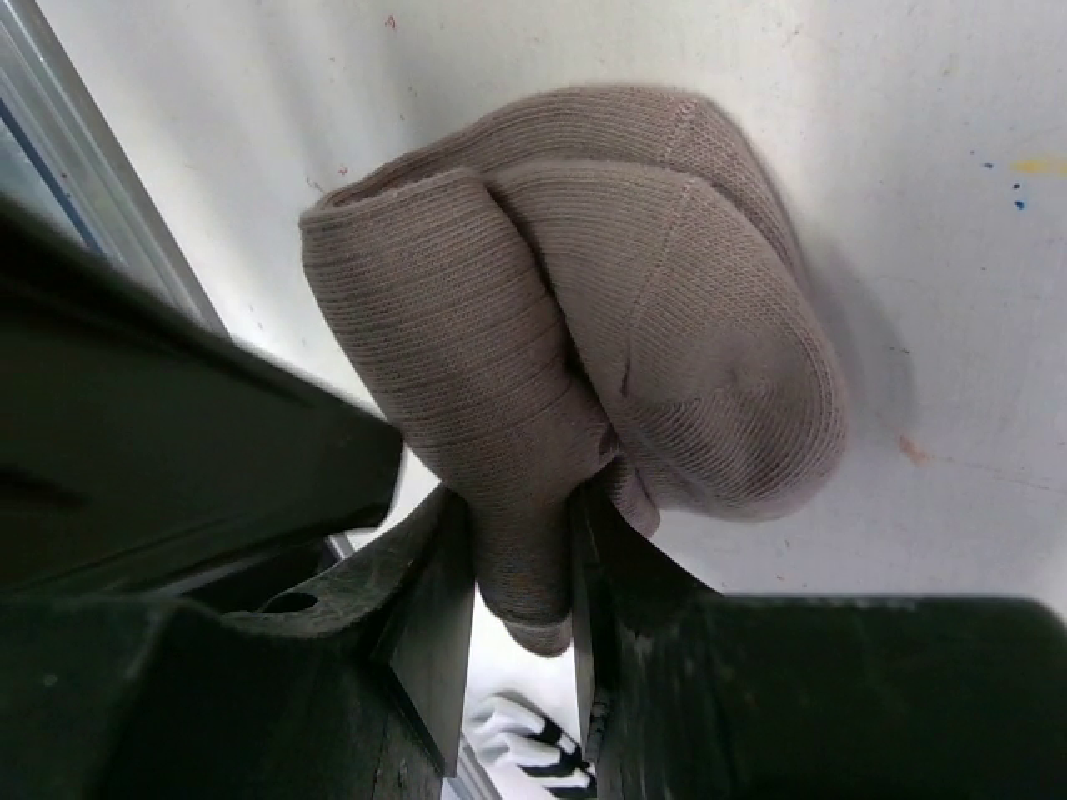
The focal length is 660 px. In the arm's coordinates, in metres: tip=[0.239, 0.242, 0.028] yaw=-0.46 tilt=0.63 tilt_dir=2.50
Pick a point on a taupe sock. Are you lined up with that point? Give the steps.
Taupe sock: pixel (691, 329)
Spot straight below the gripper: (569, 429)
Error right in the image ≈ 0.029 m
Error up in the image ≈ 0.049 m
Image right, in the arm's axes = (cos(yaw), sin(yaw)) = (cos(-0.46), sin(-0.46)) = (0.896, -0.444)
Image up, in the arm's axes = (-sin(yaw), cos(yaw)) = (0.444, 0.896)
Move = error right × image right + error up × image up = 0.029 × (0.896, -0.444) + 0.049 × (0.444, 0.896) = (0.048, 0.031) m
Target = tip + move = (0.239, 0.242) + (0.048, 0.031) = (0.287, 0.273) m
Distance to move = √(0.048² + 0.031²) = 0.057 m
Lined up (within 0.02 m)? 0.057 ≥ 0.02, so no
